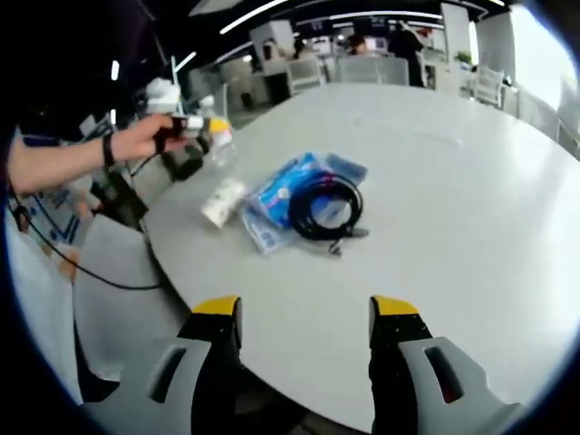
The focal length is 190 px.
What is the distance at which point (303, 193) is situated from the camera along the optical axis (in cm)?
29.0

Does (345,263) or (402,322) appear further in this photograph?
(345,263)

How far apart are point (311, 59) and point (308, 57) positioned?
0.124m

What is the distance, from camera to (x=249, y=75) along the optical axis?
328.8 cm

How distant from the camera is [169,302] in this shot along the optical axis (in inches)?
10.05

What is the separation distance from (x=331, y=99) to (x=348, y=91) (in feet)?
0.508

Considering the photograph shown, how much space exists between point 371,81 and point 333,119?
638 mm

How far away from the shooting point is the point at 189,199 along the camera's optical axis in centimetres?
42.6

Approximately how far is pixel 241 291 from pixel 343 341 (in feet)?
0.471

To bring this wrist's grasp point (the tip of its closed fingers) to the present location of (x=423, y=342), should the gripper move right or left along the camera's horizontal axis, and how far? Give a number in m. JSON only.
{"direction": "right", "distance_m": 0.037}

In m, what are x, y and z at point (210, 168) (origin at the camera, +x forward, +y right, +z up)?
(0.515, -0.261, 0.132)

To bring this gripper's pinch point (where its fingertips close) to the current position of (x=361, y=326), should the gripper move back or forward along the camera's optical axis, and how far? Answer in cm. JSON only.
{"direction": "forward", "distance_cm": 4.3}

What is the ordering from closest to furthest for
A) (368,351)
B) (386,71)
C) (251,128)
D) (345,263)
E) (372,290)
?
(368,351) < (372,290) < (345,263) < (251,128) < (386,71)

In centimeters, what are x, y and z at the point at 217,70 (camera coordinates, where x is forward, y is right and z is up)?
(315.9, -182.7, 320.5)

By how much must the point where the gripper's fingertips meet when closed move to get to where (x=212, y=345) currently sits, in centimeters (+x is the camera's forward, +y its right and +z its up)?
(-7.0, -4.6, 0.2)

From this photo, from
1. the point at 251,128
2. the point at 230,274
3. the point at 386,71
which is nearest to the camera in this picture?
the point at 230,274

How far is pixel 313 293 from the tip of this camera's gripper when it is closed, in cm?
9.3

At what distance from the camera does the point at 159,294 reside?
261mm

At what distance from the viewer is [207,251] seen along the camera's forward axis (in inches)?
11.63

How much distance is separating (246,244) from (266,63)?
3.483 metres

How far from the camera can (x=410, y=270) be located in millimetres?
195

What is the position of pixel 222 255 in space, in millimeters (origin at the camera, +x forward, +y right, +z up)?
(284, -122, -67)

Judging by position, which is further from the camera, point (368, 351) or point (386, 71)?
point (386, 71)

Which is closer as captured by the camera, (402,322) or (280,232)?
(402,322)

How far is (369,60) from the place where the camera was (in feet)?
2.586

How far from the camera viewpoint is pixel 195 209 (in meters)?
0.391

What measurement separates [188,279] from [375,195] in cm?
33.2
